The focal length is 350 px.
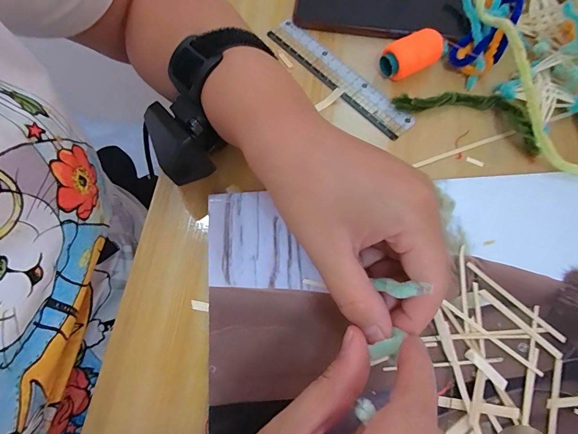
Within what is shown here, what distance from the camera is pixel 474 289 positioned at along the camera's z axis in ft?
0.787

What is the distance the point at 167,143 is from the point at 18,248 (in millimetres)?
109

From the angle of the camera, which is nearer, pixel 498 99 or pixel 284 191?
pixel 284 191

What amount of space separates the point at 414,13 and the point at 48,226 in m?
0.377

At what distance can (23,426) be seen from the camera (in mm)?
176

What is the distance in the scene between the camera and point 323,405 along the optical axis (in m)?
0.154

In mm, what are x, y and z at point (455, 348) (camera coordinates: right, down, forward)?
(109, 85, 226)

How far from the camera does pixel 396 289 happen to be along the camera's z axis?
170mm

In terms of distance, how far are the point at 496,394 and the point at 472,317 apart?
47mm

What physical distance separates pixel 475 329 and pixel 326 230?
139 mm

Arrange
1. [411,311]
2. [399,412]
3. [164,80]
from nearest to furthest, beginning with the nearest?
[399,412] → [411,311] → [164,80]

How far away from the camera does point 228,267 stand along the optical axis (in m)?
0.243

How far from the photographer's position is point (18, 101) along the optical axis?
0.582ft

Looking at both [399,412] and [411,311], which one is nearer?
[399,412]

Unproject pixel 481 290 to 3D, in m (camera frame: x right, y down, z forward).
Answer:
(0.133, 0.051, 0.239)

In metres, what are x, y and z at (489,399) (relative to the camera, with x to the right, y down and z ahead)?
(0.125, 0.113, 0.215)

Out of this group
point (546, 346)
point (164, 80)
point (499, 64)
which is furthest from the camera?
point (499, 64)

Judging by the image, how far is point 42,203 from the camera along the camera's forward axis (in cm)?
17.8

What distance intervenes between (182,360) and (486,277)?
8.49 inches

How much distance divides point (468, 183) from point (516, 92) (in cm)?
9.5

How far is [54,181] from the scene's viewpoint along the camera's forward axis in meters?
0.185

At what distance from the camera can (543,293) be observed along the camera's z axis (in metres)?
0.239
